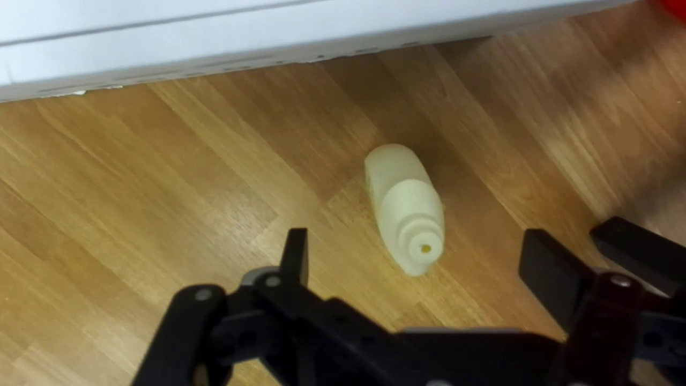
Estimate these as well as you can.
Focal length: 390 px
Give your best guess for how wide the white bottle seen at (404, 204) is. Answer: 29 millimeters.
